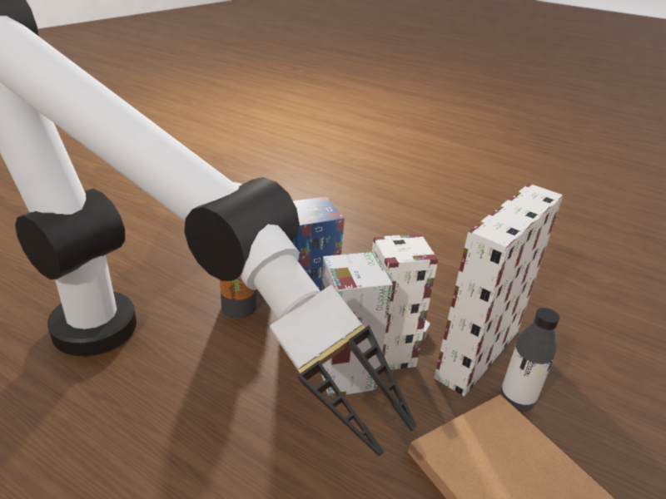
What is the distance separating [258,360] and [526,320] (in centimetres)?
47.3

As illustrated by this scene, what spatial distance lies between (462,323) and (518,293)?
122 millimetres

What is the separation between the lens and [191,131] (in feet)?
5.184

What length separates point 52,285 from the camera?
0.945 m

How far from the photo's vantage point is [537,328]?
71.0 cm

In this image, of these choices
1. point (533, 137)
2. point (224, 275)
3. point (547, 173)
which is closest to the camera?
point (224, 275)

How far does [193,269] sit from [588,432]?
0.706 metres

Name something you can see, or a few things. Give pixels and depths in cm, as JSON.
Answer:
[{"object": "bottle", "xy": [531, 361], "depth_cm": 72.1}]

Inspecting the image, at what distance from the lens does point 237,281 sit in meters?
0.861

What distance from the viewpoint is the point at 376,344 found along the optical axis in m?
0.579

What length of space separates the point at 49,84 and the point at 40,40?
7.3cm

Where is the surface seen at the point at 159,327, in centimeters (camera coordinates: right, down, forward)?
(-28.2, 12.7, 87.3)

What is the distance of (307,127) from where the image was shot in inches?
65.64

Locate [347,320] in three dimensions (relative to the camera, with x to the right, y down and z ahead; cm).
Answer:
(1.6, 7.9, 59.2)

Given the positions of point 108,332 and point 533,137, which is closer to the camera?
point 108,332

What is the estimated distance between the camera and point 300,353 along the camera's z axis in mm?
578

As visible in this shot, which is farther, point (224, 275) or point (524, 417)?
point (524, 417)

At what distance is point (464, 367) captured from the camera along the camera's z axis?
76.6 centimetres
